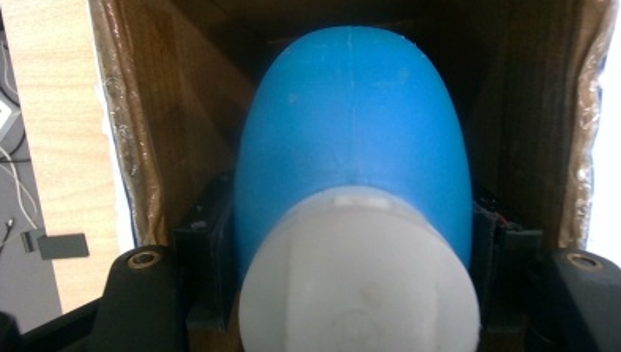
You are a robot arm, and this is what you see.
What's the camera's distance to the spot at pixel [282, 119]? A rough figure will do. Its depth is about 7 centimeters.
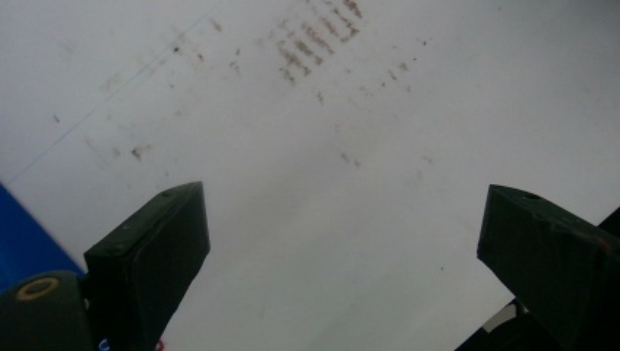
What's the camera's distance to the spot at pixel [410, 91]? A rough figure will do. Its depth is about 22 centimeters.
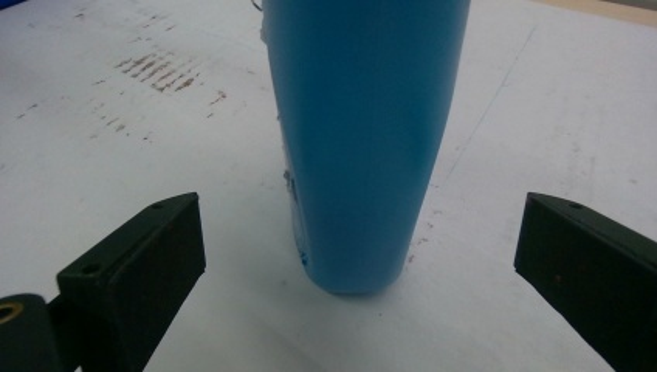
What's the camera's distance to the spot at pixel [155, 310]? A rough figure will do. Its depth is about 7 centimeters.
